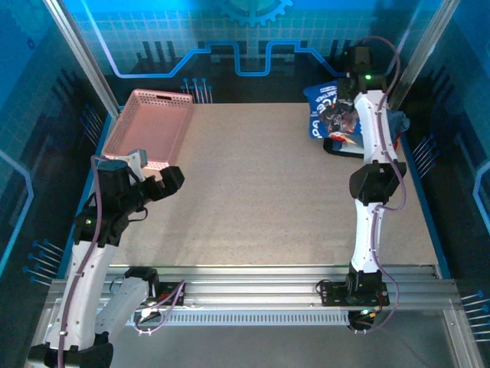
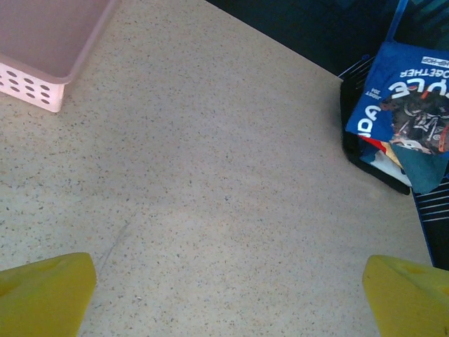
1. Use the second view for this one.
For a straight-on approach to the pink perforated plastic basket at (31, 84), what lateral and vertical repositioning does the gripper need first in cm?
left by 20.3 cm; up by 2.3 cm
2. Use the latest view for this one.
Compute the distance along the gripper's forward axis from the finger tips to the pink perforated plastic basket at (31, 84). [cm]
21.5 cm
